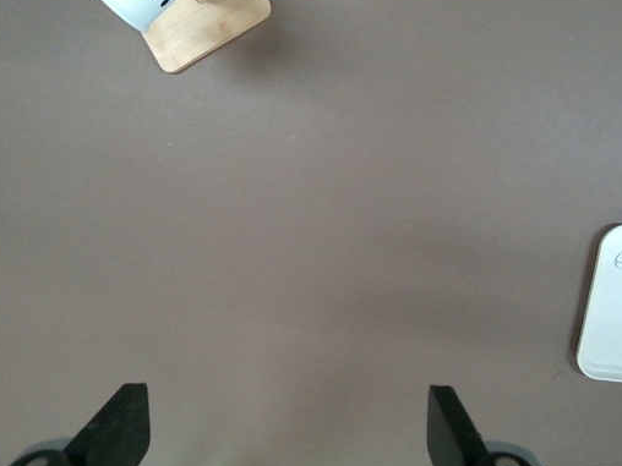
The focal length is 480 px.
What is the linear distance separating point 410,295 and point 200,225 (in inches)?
11.95

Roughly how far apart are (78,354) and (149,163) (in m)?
0.299

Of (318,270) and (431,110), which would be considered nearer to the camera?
(431,110)

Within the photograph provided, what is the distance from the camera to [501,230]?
63.1 centimetres

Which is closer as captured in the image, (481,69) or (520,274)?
(481,69)

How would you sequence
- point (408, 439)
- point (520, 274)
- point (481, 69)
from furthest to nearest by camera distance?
point (408, 439) > point (520, 274) > point (481, 69)

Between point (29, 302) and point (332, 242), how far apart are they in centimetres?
44.0

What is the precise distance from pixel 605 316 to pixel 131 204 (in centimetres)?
66.6

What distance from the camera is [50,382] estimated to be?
2.292 ft

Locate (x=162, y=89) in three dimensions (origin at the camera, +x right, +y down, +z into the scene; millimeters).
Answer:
(-194, -187, 620)

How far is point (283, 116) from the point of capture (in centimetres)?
61.9

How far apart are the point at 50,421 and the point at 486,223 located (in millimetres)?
695

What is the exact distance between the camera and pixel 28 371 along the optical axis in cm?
69.7

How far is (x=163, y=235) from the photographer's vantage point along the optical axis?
2.142ft

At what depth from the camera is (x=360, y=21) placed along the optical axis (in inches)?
23.38

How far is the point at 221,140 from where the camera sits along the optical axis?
0.627m

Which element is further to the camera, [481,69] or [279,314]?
[279,314]

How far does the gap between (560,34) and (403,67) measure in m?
0.200

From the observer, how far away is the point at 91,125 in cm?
63.1

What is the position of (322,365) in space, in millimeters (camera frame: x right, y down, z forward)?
(17, 188, 675)

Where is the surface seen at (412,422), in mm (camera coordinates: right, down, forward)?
(147, 275, 685)

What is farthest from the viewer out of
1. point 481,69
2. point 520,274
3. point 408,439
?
point 408,439

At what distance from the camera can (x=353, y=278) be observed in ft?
2.138
